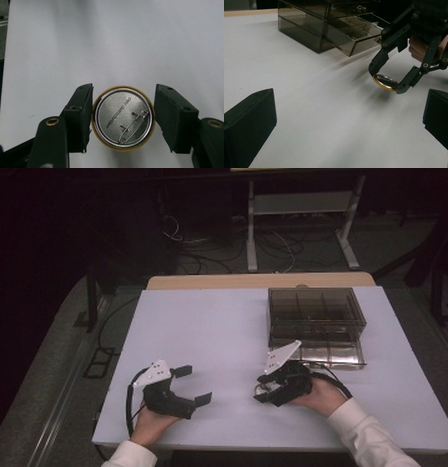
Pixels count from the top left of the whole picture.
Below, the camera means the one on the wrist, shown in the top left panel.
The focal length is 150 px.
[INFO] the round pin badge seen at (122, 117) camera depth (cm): 8.6
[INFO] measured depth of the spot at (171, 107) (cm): 7.4
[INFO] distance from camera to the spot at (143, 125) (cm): 8.5
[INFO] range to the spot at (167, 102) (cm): 7.8
